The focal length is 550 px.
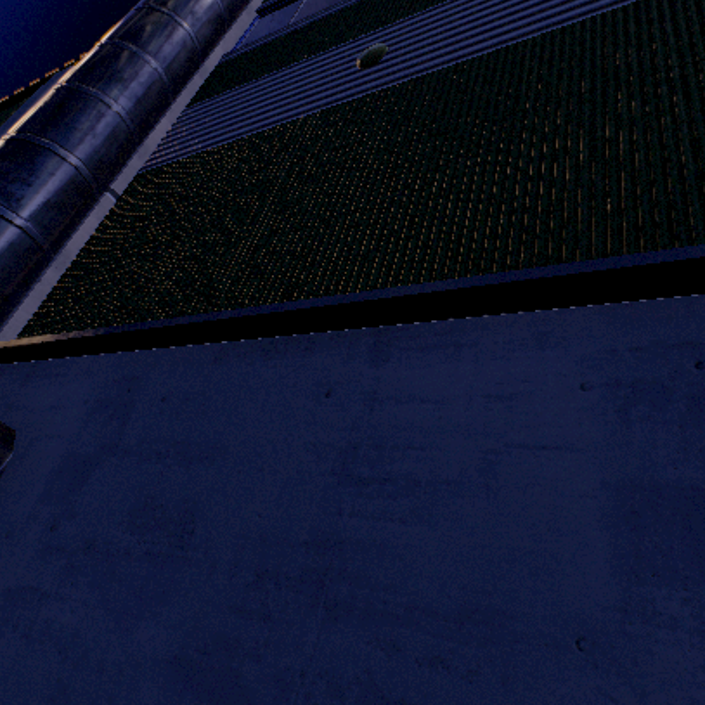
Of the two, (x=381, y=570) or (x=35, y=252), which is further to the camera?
(x=35, y=252)

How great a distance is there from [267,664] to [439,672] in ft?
2.77

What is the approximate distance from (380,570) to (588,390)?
127cm

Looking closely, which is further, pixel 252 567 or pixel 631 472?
pixel 252 567

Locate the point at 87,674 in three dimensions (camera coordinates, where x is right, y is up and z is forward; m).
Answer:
(-1.37, -1.65, 3.31)

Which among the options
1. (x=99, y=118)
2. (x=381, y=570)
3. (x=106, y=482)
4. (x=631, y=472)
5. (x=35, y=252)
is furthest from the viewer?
(x=99, y=118)

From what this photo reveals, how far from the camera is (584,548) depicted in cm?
228

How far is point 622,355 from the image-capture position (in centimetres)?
257

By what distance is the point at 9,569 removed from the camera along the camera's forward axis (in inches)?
164

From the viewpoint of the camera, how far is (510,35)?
4659 mm

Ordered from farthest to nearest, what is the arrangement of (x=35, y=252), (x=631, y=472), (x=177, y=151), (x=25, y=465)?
(x=177, y=151) > (x=35, y=252) > (x=25, y=465) > (x=631, y=472)

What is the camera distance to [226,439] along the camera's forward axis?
12.3 ft

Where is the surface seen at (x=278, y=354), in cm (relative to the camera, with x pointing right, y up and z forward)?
(-50, 2, 392)

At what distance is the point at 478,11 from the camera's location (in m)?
5.23

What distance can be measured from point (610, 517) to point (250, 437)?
2.15 meters

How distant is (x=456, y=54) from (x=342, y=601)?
4710mm

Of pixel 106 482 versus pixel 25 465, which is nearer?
pixel 106 482

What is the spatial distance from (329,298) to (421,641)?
1908mm

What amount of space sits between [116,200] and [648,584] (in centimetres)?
736

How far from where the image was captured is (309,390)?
3.57 meters

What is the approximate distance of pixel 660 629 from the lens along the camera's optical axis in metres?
2.02

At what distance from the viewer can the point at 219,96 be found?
7.82 m

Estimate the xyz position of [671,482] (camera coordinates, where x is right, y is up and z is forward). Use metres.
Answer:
(1.27, -0.50, 2.21)
